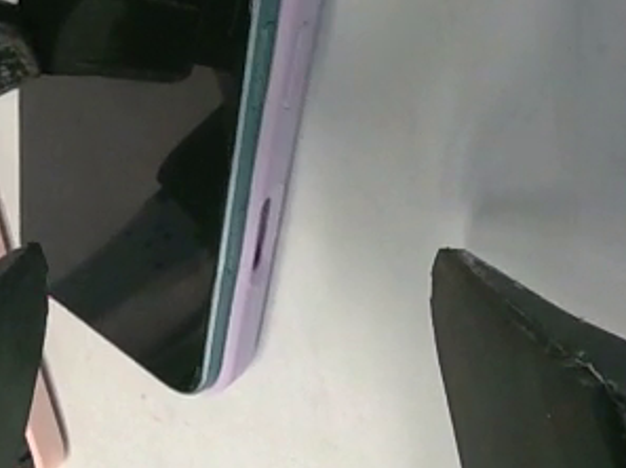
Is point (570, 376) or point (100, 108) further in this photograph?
point (100, 108)

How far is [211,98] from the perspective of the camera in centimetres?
16.3

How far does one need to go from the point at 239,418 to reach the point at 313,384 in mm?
33

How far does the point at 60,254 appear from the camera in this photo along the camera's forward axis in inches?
8.54

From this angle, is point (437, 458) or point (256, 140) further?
point (437, 458)

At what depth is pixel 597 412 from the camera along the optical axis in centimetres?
8.4

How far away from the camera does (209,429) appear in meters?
0.23

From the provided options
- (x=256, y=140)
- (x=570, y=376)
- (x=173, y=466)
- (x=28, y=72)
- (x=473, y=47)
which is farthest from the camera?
(x=173, y=466)

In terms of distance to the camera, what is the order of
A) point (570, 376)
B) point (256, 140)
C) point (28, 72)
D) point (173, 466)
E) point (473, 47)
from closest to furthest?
point (570, 376) < point (473, 47) < point (256, 140) < point (28, 72) < point (173, 466)

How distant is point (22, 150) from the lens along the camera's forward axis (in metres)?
0.21

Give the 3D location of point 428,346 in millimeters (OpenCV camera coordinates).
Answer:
(24, 23, 178)

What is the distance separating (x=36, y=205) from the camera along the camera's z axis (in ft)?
0.71

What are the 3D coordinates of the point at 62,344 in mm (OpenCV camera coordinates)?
(-82, 36, 266)

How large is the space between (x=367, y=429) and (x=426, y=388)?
23 millimetres

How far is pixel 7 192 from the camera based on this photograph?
0.822ft

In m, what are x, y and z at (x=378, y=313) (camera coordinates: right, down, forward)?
(0.014, 0.017, 0.182)

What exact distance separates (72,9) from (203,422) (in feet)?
0.40

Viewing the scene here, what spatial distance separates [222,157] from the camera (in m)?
0.17

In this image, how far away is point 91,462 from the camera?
28.2 cm

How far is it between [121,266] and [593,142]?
11.5 centimetres

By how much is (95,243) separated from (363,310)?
7.0cm

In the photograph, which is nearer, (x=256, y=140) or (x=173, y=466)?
(x=256, y=140)

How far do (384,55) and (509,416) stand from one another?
2.92 inches
